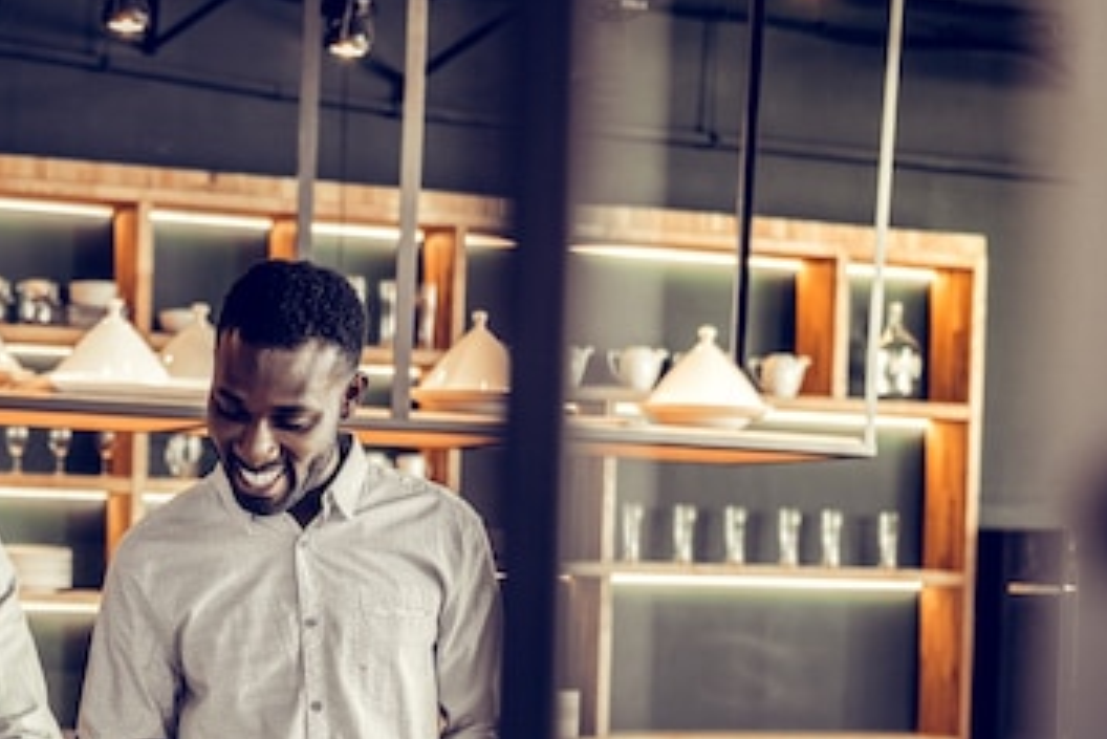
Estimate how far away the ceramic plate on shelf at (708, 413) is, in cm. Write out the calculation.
Edges: (643, 411), (756, 420)
Physical span ~ 28.9 cm
Span in pixels = sqrt((756 - 643)**2 + (420 - 411)**2) = 113 px
Focal length ~ 2050 px
Distance = focal length * physical span / span in pixels = 2050 * 28.9 / 113 = 524.3 cm
